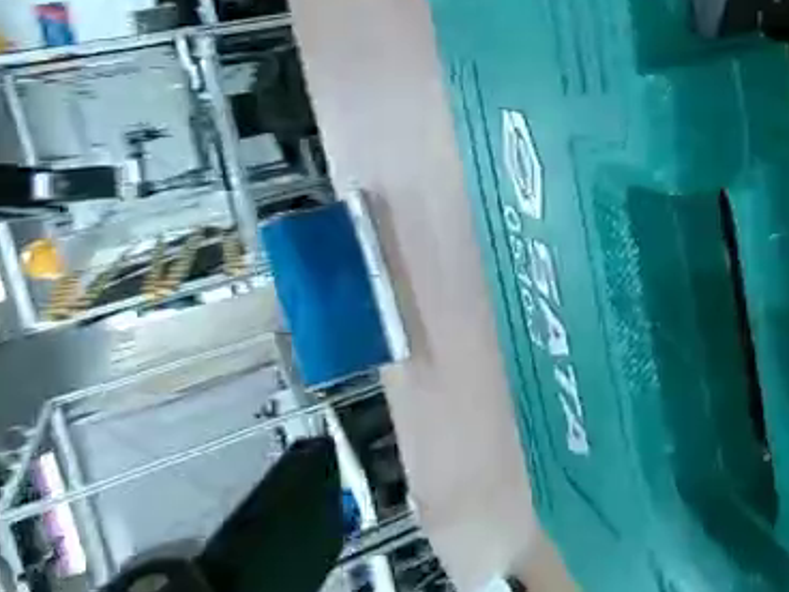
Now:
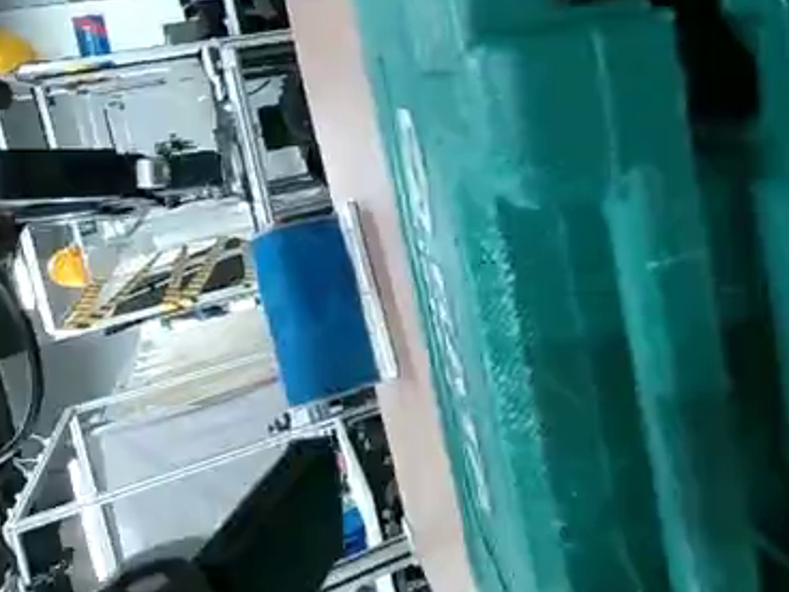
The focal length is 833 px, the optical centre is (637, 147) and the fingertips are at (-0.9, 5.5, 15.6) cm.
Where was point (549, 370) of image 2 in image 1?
[664, 323]
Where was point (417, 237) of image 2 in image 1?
[508, 220]
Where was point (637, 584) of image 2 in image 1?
[735, 488]
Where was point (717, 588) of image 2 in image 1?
out of view
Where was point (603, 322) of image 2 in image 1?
[709, 284]
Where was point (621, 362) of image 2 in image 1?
[732, 314]
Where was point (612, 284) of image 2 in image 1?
[729, 252]
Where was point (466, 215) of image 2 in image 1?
[597, 202]
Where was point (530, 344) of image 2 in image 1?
[649, 303]
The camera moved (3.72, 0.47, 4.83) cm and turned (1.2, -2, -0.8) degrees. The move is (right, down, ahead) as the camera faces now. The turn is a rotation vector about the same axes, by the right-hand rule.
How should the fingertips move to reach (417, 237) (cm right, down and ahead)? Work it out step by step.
Match in image 1: (508, 220)
Lens distortion: small
Corrected for the turn = (508, 220) rotated by (-1.2, 2, 0.8) degrees = (536, 236)
Shift in x = 536 - 417 = 119 px
Pixels from centre = 536 - 637 = -101 px
Depth = (focal length * move right - pixels from centre * move ahead) / shift = (833 * 3.72 - (-101) * 4.83) / 119 = (3098.76 - (-487.83)) / 119 = 3586.59 / 119 = 30.1 cm
Right of the camera = (x - centre x) * depth / focal length = (417 - 637) * 30.1 / 833 = -7.9 cm
Down from the camera = (y - centre y) * depth / focal length = (237 - 147) * 30.1 / 833 = 3.3 cm
From the fingertips = (right, down, depth) - fingertips = (-7.9, 3.3, 30.1) - (-0.9, 5.5, 15.6) = (-7.0, -2.2, 14.5) cm
Between the fingers? no
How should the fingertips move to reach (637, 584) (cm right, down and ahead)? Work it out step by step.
Match in image 1: (735, 488)
Lens distortion: small
Corrected for the turn = (735, 488) rotated by (-1.2, 2, 0.8) degrees = (761, 512)
Shift in x = 761 - 637 = 124 px
Pixels from centre = 761 - 637 = 124 px
Depth = (focal length * move right - pixels from centre * move ahead) / shift = (833 * 3.72 - 124 * 4.83) / 124 = (3098.76 - 598.92) / 124 = 2499.84 / 124 = 20.2 cm
Right of the camera = (x - centre x) * depth / focal length = (637 - 637) * 20.2 / 833 = 0.0 cm
Down from the camera = (y - centre y) * depth / focal length = (584 - 147) * 20.2 / 833 = 10.6 cm
From the fingertips = (right, down, depth) - fingertips = (0.0, 10.6, 20.2) - (-0.9, 5.5, 15.6) = (0.9, 5.1, 4.6) cm
Between the fingers? no
